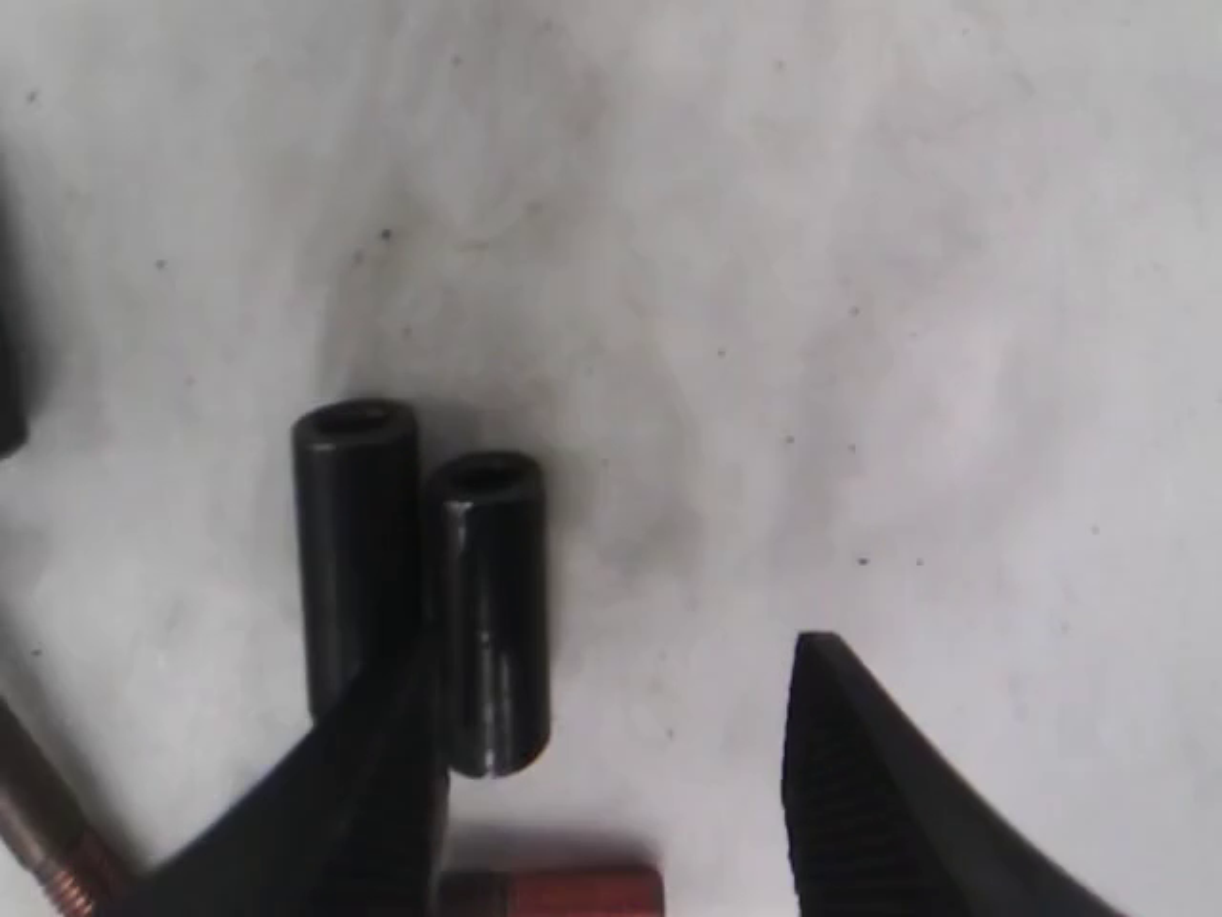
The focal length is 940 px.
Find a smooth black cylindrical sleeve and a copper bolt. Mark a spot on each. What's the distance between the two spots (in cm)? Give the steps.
Smooth black cylindrical sleeve: at (485, 507), depth ≈ 12.0 cm
Copper bolt: at (48, 835), depth ≈ 12.9 cm
Offset in the image plane ≈ 7.5 cm
Depth offset = 12.9 - 12.0 = 0.9 cm
Total distance = √(offset in the image plane² + depth offset²) = √(7.5² + 0.9²) = 7.6 cm
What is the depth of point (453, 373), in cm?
13.5
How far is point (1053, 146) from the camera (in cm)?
13.8
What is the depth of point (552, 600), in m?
0.149
